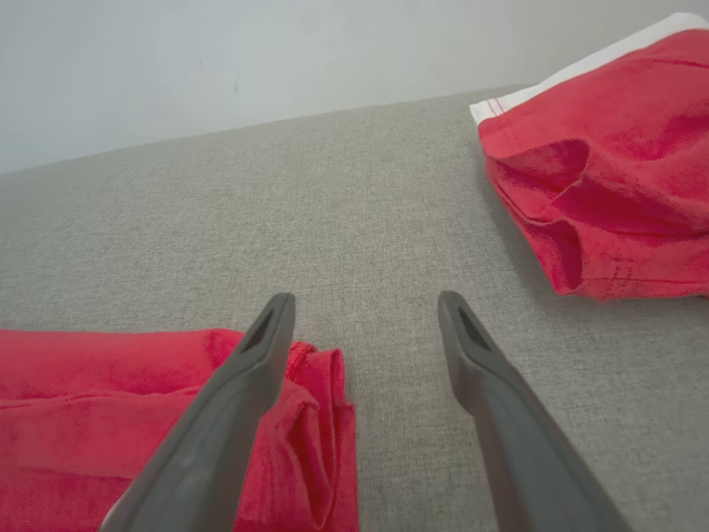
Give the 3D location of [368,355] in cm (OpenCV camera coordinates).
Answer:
(0.6, 3.7, 15.0)

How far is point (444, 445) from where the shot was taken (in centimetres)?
12.1

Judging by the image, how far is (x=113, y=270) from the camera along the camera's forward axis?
8.77 inches

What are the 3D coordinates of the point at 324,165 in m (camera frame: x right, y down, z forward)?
(-0.021, -0.073, 0.272)

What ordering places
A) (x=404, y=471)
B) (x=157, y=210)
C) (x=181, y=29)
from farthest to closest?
(x=181, y=29) > (x=157, y=210) > (x=404, y=471)

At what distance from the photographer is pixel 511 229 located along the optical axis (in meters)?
0.19

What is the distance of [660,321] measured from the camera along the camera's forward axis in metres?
0.14

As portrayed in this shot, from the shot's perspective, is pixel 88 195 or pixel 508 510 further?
pixel 88 195

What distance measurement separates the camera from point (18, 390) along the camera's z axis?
0.514 ft

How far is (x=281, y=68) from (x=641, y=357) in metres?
0.49

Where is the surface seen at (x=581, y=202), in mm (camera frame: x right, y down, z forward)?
(85, -24, 132)

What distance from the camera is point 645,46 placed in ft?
0.61

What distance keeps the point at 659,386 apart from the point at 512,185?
0.329 feet

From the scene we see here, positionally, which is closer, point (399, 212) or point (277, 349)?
point (277, 349)

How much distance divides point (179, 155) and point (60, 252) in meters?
0.14

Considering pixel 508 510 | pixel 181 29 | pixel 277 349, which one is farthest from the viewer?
pixel 181 29

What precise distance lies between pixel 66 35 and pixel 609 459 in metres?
0.64

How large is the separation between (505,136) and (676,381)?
0.14 metres

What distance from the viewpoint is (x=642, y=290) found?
0.12 m

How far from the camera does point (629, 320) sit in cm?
14.0

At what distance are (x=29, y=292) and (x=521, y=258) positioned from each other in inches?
11.06

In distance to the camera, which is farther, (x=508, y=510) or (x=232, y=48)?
(x=232, y=48)

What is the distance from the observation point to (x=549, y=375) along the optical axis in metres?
0.13
